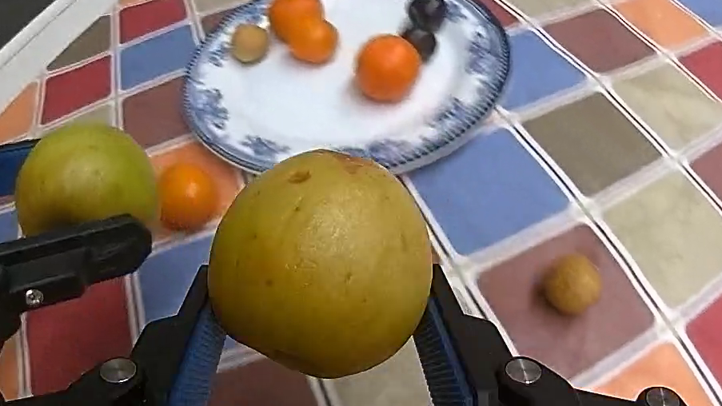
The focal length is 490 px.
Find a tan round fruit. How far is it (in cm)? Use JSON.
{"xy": [318, 256], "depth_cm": 8.6}
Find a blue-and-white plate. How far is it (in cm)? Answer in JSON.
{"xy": [278, 108], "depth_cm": 31.1}
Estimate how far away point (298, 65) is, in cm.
33.7
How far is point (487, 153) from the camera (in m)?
0.26
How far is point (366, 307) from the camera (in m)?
0.09
